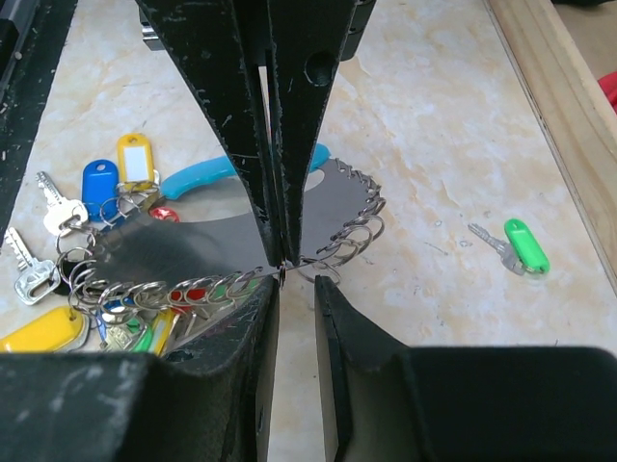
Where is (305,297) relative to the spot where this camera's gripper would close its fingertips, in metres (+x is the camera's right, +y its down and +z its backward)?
(0.002, 0.021, -0.096)

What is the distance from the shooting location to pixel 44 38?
0.322 metres

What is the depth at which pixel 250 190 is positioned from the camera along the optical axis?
12.0 centimetres

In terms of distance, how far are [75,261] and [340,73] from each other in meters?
0.265

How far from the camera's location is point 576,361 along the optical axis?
34 mm

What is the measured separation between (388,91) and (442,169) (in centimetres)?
9.1

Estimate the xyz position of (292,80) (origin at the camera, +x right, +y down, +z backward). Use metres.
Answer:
(-0.004, -0.039, -0.094)

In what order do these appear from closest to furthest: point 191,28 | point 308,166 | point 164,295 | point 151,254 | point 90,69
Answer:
point 191,28 < point 308,166 < point 164,295 < point 151,254 < point 90,69

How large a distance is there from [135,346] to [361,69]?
11.77 inches

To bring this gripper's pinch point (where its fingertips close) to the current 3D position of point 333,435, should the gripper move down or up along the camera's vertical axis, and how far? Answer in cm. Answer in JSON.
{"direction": "down", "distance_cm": 2.3}

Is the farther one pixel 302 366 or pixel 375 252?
pixel 375 252

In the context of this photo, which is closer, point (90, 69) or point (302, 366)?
point (302, 366)

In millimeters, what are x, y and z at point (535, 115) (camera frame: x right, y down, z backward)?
(223, -116, -367)

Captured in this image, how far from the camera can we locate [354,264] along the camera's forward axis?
0.262 metres

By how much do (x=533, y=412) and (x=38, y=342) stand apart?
24.1 cm

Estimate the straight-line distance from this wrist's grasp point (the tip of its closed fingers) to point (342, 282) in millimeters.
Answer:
109

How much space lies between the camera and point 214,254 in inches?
8.43

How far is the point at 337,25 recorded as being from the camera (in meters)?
0.084

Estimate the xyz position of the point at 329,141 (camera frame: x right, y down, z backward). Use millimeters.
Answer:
(17, -76, -307)

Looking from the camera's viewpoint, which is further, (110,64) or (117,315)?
(110,64)

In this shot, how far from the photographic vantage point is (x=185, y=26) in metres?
0.081

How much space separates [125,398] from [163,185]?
0.785 feet

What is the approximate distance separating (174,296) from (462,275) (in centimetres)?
19.7

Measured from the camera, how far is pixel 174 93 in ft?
0.986

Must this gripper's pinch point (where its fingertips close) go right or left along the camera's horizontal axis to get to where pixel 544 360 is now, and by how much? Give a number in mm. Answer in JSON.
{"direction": "right", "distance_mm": 25}

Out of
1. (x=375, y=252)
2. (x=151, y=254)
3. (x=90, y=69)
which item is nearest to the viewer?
(x=151, y=254)

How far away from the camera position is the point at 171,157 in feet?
0.900
